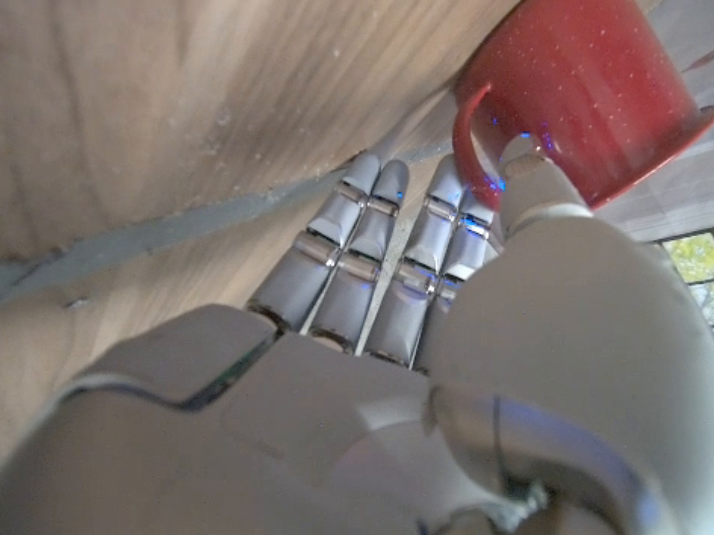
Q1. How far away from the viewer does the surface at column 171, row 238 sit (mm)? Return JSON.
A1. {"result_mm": 117}

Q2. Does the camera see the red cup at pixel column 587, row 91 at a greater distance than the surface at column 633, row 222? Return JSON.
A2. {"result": false}

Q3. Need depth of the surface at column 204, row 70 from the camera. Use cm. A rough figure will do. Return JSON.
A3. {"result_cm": 7}

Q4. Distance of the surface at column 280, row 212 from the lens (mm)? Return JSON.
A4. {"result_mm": 159}

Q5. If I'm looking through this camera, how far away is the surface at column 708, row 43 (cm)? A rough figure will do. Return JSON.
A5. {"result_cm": 33}

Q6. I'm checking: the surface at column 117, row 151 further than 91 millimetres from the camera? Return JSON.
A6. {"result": false}

